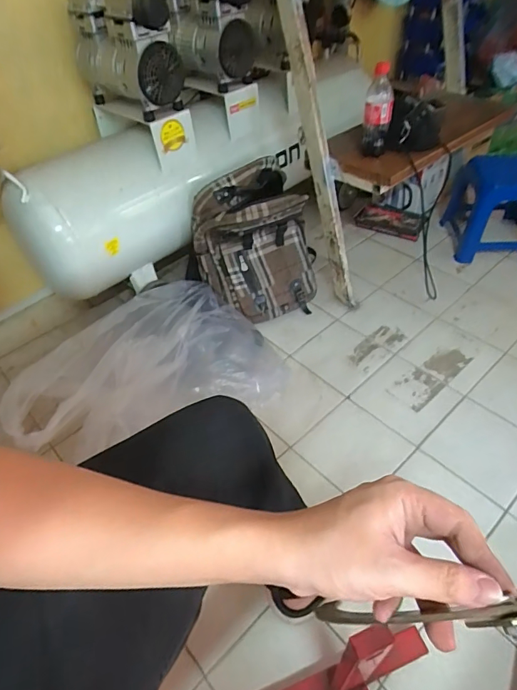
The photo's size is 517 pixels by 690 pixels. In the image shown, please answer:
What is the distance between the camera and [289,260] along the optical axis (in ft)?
3.96

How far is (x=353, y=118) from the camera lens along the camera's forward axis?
1278mm

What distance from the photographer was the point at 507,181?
115.2 cm

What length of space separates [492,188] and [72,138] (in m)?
1.20

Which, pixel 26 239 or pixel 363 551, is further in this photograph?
pixel 26 239

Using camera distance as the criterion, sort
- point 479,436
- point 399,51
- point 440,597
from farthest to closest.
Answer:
point 399,51, point 479,436, point 440,597

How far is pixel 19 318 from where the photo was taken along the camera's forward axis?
1342mm

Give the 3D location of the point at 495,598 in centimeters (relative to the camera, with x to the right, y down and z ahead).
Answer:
(12.1, 13.0, 22.3)

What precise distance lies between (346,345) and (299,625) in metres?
0.65

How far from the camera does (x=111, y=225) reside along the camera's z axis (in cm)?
110.4

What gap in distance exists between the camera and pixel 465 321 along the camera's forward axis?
1.15 m

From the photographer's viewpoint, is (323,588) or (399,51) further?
(399,51)

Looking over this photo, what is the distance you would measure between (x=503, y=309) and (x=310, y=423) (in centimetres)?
61.0

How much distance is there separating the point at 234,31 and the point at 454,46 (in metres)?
0.63

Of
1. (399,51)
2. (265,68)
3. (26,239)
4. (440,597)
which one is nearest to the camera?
(440,597)

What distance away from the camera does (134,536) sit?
25.4 centimetres

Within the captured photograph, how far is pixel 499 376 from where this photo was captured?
3.380 feet

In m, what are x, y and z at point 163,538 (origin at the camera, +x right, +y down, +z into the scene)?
(-0.056, 0.112, 0.254)

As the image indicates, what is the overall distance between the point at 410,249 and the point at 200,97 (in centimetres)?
75.3

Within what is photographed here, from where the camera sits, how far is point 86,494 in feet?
0.86

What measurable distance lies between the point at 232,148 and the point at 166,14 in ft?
1.15

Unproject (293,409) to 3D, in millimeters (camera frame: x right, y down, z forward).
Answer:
(81, 151, 1013)
